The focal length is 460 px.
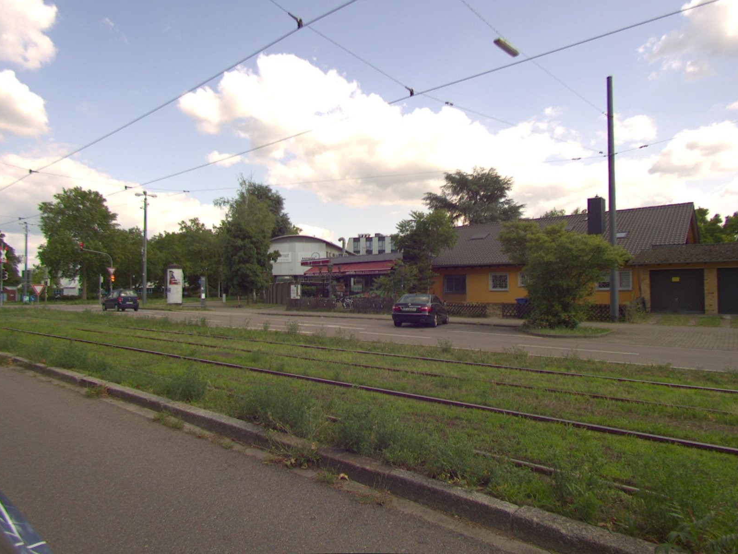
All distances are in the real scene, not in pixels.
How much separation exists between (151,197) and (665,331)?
1698 inches

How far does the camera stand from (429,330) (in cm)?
1848

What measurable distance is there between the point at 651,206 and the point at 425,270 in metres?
17.8

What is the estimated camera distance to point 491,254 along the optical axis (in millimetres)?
34510

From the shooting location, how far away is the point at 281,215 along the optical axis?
252ft

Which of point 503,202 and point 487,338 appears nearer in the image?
point 487,338

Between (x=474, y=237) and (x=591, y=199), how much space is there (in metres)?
10.1

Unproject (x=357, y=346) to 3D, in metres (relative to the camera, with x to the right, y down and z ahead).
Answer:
(-0.29, 1.74, 11.84)

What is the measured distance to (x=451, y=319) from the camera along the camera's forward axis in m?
26.0

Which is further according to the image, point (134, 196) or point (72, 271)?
point (72, 271)

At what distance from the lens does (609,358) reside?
10336mm

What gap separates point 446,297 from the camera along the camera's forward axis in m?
35.7

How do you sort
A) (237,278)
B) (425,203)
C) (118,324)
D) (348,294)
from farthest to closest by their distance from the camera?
(425,203), (237,278), (348,294), (118,324)

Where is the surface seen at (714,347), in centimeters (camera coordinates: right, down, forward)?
(971, 192, 1306)

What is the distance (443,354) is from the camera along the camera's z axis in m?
10.2

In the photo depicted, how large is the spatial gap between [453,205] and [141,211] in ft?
126

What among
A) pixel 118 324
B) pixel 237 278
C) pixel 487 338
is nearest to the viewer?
pixel 487 338

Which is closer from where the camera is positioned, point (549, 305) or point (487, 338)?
point (487, 338)

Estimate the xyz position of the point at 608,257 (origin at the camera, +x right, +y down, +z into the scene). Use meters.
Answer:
(8.38, -0.66, 16.20)

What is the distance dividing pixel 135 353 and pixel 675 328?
64.6 ft

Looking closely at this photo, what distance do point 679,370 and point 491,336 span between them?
8572 millimetres

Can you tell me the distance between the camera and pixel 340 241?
136ft

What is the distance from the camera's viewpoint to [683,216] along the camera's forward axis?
30939 millimetres
